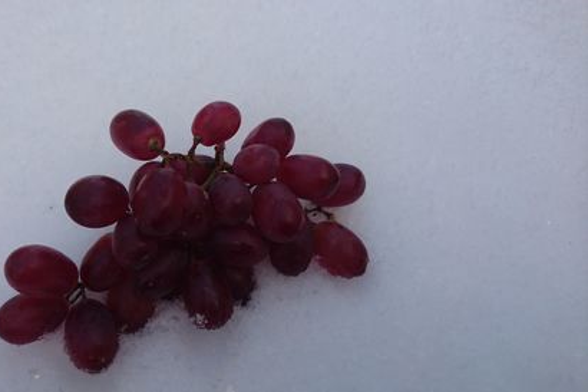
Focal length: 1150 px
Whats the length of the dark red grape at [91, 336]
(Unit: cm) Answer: 2.4
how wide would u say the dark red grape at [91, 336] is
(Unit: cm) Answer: 1.7
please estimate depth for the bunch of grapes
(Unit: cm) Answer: 36.4
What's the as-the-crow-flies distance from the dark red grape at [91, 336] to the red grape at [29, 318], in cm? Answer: 2.2
